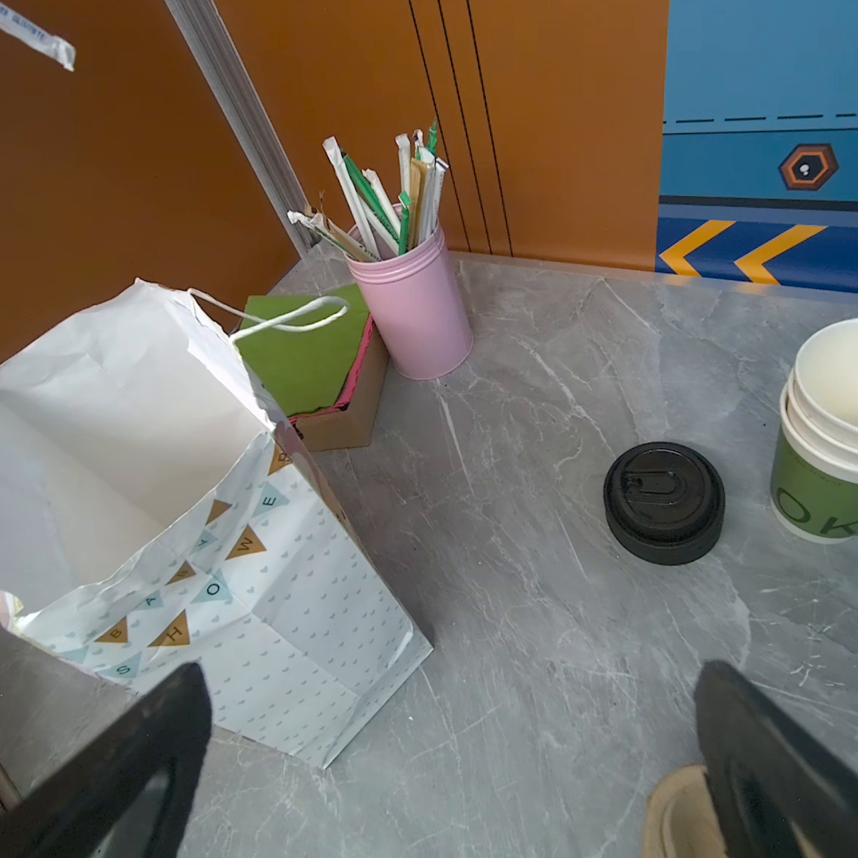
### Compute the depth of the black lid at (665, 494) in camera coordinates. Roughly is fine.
Approximately 38cm

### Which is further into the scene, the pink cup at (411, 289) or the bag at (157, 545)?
The pink cup

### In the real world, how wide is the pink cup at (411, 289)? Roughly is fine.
Approximately 10cm

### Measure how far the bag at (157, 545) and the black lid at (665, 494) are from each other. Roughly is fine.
Approximately 34cm

